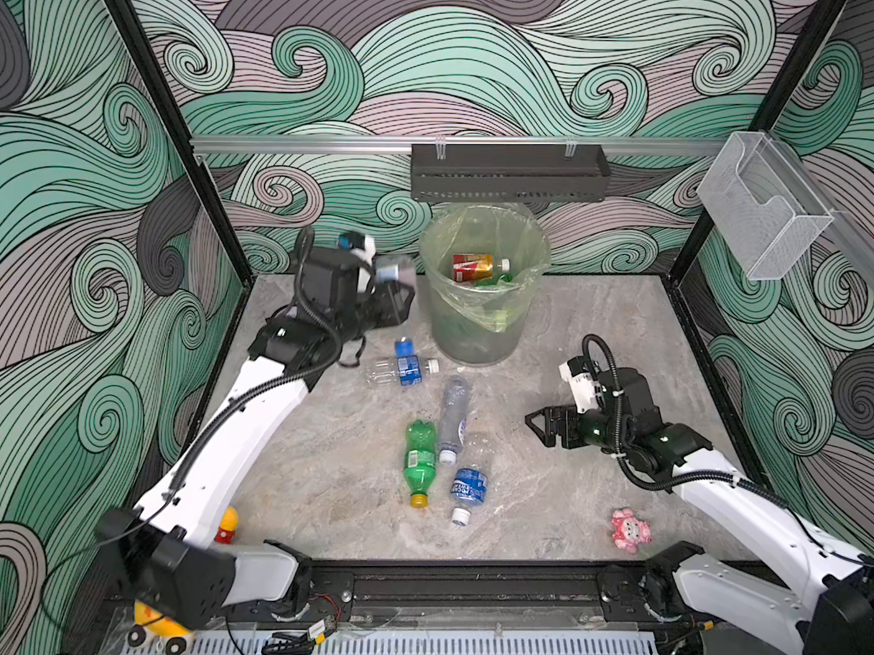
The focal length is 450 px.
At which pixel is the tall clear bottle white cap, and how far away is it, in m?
(459, 397), 0.983 m
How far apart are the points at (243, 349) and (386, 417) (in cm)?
39.7
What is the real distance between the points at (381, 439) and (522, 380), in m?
0.340
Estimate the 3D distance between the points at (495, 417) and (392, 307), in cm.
44.2
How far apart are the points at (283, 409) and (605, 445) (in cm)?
47.8
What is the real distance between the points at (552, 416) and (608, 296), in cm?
56.8
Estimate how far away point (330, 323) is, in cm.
53.9
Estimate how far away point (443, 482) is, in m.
0.878
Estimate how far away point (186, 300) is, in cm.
100.1
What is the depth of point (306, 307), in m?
0.532
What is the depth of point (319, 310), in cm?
54.0
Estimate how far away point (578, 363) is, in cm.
75.0
